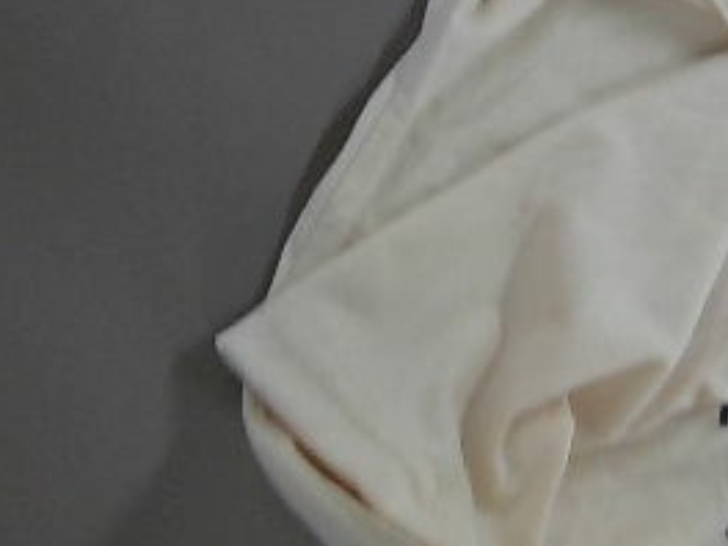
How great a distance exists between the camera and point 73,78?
31.6 cm

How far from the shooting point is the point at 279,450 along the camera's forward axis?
335 millimetres

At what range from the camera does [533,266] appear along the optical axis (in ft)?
1.18

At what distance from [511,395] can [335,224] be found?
70mm

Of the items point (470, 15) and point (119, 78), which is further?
point (470, 15)

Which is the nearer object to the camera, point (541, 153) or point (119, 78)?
point (119, 78)

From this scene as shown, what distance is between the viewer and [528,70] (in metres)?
0.36

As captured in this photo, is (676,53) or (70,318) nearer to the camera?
(70,318)

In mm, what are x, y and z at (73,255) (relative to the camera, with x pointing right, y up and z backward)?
(-68, 5, -317)

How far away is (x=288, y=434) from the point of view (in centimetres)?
33.7

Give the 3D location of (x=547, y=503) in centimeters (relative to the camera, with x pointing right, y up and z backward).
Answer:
(5.2, -6.5, -36.3)

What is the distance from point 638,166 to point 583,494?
96mm

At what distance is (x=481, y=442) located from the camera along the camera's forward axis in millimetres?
356

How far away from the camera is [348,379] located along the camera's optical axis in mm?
340

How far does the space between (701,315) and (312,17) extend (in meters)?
0.14

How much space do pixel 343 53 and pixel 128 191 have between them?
0.07m

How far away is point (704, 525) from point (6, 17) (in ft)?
0.78

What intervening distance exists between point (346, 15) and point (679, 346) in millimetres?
135

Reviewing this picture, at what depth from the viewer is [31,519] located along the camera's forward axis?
317 mm

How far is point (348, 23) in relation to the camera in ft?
1.11

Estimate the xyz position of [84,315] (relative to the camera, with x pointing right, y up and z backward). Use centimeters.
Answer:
(-6.5, -1.0, -31.9)
